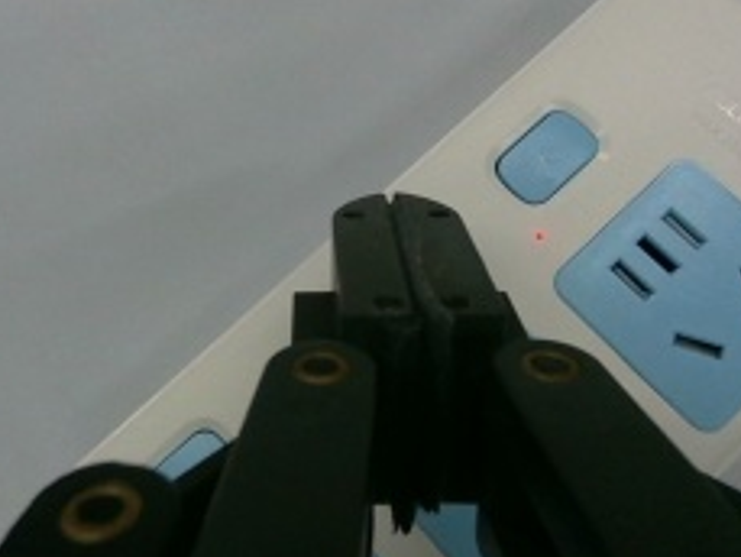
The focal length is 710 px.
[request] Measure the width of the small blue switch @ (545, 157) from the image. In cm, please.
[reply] 1.2 cm
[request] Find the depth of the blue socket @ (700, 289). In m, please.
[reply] Approximately 0.115 m.
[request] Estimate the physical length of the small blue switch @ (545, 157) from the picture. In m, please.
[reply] About 0.018 m, I think.
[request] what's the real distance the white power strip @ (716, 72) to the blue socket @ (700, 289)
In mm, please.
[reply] Close to 41 mm.
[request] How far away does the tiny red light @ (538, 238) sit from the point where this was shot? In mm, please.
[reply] Maybe 121 mm.
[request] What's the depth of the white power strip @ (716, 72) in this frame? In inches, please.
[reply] Estimated at 5.0 in.
